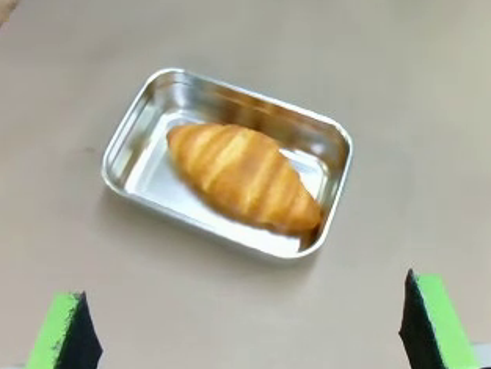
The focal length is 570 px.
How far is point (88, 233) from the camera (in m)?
0.467
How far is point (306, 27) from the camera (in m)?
0.591
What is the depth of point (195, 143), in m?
0.477
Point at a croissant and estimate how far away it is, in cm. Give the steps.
Position in the image: (237, 168)
Opposite edges: (198, 124), (295, 233)
Size in pixels = √((295 - 198)² + (233 - 124)²) = 146 px
Physical size ≈ 12.3 cm
Distance = focal length · physical size / size in pixels = 570 · 12.3 / 146 = 48.0 cm
